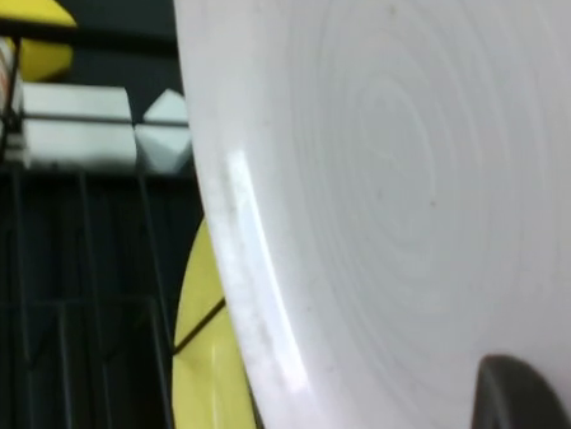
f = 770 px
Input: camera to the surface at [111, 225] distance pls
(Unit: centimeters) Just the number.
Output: 36.2
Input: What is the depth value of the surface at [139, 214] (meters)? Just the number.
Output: 0.371
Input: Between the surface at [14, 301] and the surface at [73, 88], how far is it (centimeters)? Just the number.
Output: 10.9
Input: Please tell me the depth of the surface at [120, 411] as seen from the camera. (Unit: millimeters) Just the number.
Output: 321
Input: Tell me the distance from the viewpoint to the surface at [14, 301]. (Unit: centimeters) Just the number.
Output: 33.0
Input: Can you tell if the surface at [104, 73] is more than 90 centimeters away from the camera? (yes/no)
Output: no
